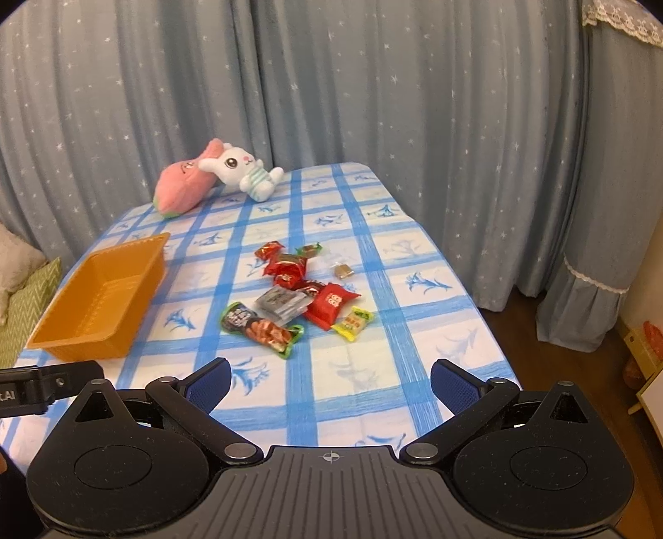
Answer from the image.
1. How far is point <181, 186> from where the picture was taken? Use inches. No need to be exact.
Around 26 in
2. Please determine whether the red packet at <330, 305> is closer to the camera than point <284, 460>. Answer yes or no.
No
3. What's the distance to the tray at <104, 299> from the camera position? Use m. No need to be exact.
Around 0.48 m
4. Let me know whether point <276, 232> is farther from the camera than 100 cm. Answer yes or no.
No
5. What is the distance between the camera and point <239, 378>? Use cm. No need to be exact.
Around 33 cm
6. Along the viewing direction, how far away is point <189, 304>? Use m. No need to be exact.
Around 0.44 m
